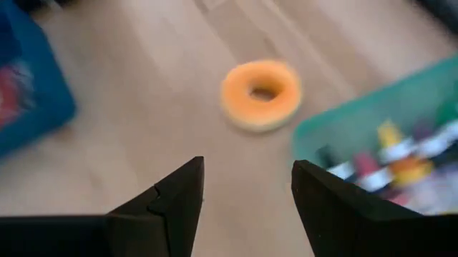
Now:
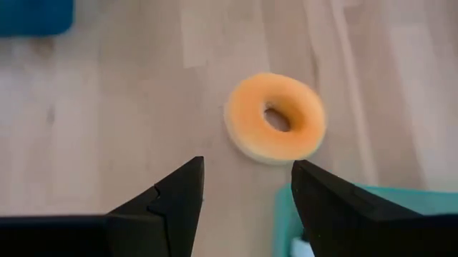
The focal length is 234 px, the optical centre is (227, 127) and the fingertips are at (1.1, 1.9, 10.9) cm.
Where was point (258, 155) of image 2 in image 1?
[261, 125]
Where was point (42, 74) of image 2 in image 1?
[72, 152]
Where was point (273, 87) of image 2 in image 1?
[248, 74]
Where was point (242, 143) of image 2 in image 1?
[245, 123]
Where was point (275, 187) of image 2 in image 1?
[283, 144]
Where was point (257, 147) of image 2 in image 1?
[257, 120]
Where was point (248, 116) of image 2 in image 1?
[241, 102]
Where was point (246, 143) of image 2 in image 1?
[248, 121]
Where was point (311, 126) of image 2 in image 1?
[288, 86]
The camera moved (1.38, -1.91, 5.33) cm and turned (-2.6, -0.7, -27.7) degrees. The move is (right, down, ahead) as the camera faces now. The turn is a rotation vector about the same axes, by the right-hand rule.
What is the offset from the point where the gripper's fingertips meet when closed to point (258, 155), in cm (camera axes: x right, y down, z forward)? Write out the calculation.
In image 1: (261, 125)
Lens distortion: small
Without the rotation = (261, 125) rotated by (2.6, 0.7, 27.7) degrees = (263, 132)
Shift in y = 132 - 155 = -23 px
Pixels from centre = 132 - 127 = 5 px
Depth = (focal length · move down - pixels from centre · move ahead) / shift = (234 · (-1.91) - 5 · 5.33) / (-23) = (-446.94 - 26.65) / (-23) = -473.59 / (-23) = 20.6 cm
Right of the camera = (x - centre x) · depth / focal length = (258 - 227) · 20.6 / 234 = 2.7 cm
Down from the camera = (y - centre y) · depth / focal length = (155 - 127) · 20.6 / 234 = 2.5 cm
From the fingertips = (right, down, depth) - fingertips = (2.7, 2.5, 20.6) - (1.1, 1.9, 10.9) = (1.6, 0.6, 9.7) cm
Is that point where the fingertips would close? no
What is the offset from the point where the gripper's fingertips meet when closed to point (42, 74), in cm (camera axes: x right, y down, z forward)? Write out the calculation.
In image 1: (72, 152)
Lens distortion: small
Without the rotation = (72, 152) rotated by (2.6, 0.7, 27.7) degrees = (84, 68)
Shift in x = 84 - 42 = 42 px
Pixels from centre = 84 - 227 = -143 px
Depth = (focal length · move right - pixels from centre · move ahead) / shift = (234 · 1.38 - (-143) · 5.33) / 42 = (322.92 - (-762.19)) / 42 = 1085.11 / 42 = 25.8 cm
Right of the camera ≈ -20.7 cm
Down from the camera ≈ -5.9 cm
From the fingertips = (right, down, depth) - fingertips = (-20.7, -5.9, 25.8) - (1.1, 1.9, 10.9) = (-21.8, -7.8, 14.9) cm
Is that point where the fingertips would close? no
